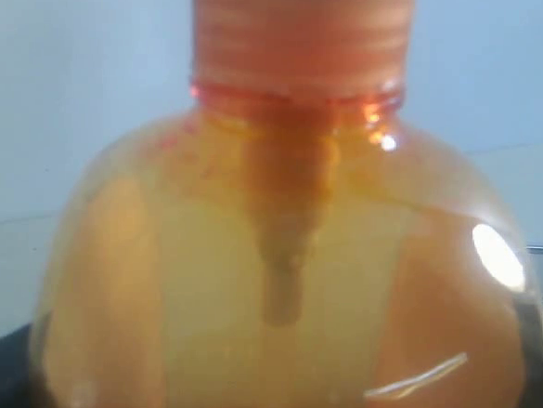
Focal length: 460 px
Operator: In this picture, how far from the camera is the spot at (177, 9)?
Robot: About 38.2cm.
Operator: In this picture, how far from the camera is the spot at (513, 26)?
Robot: About 51.0cm.
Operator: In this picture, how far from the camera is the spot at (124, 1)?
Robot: About 36.6cm.
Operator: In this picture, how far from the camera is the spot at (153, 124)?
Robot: About 43.4cm.
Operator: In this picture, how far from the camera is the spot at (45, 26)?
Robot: About 35.7cm.
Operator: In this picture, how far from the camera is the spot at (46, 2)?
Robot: About 34.8cm.
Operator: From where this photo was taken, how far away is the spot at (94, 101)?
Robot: 40.1cm.
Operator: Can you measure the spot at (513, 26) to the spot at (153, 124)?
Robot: Roughly 41.3cm in a straight line.
